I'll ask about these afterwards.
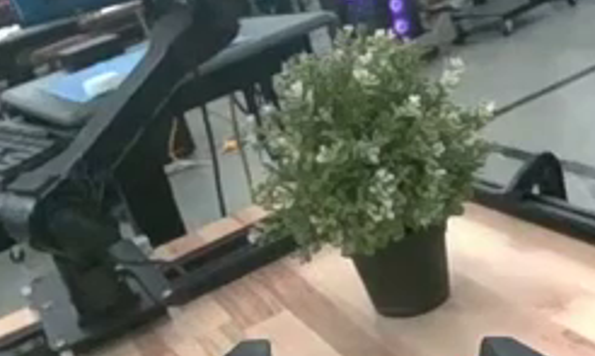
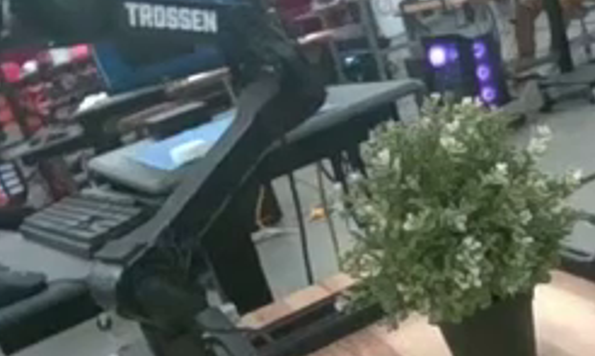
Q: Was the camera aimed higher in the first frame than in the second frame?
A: no
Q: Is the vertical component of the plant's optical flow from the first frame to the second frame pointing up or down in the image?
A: down
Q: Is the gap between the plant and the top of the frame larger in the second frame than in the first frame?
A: yes
